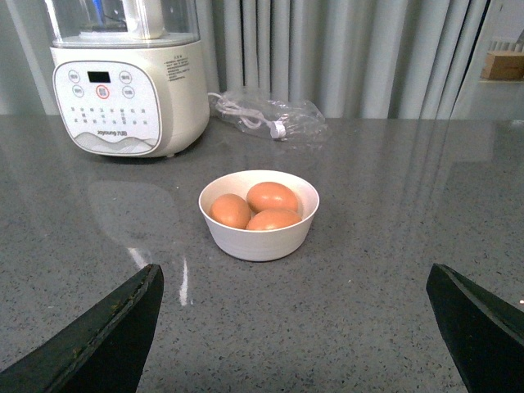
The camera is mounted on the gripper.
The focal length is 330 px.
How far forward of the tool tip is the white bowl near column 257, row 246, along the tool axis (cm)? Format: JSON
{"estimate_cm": 15.7}
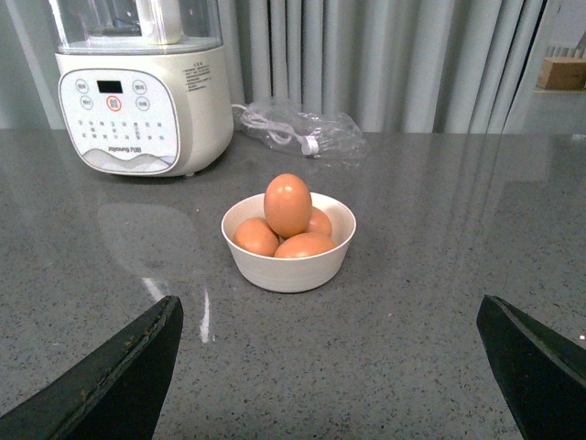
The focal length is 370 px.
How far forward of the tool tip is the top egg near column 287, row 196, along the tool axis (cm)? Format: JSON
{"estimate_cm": 19.7}
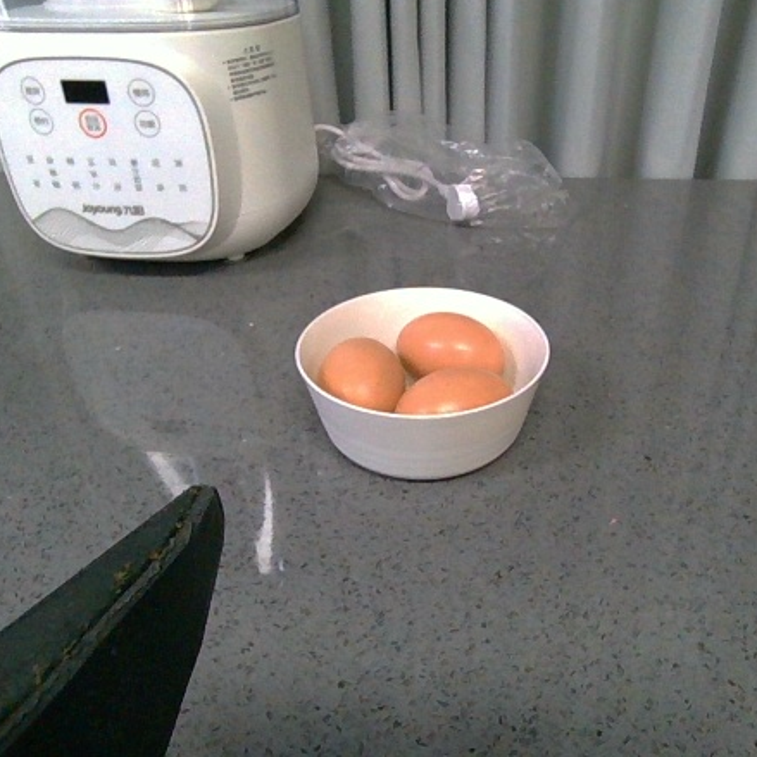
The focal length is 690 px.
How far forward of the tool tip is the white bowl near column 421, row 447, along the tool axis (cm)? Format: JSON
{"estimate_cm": 15.6}
